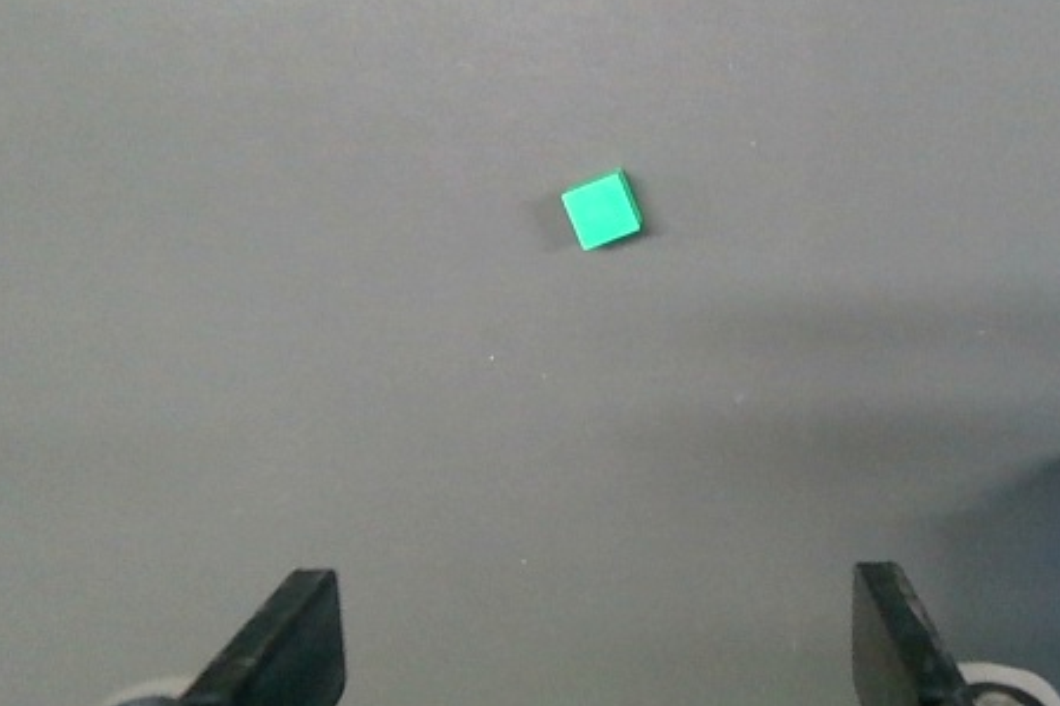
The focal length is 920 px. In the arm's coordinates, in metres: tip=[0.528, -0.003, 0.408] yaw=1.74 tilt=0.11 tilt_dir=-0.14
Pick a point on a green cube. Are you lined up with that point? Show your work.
Green cube: pixel (600, 204)
Spot straight below the gripper: (664, 258)
Error right in the image ≈ -0.036 m
Error up in the image ≈ 0.037 m
Image right, in the arm's axes = (cos(yaw), sin(yaw)) = (cos(1.74), sin(1.74)) = (-0.168, 0.986)
Image up, in the arm's axes = (-sin(yaw), cos(yaw)) = (-0.986, -0.168)
Move = error right × image right + error up × image up = -0.036 × (-0.168, 0.986) + 0.037 × (-0.986, -0.168) = (-0.030, -0.042) m
Target = tip + move = (0.528, -0.003) + (-0.030, -0.042) = (0.498, -0.045) m
Distance to move = √((-0.030)² + (-0.042)²) = 0.052 m
Lined up (within 0.02 m)? 0.052 ≥ 0.02, so no
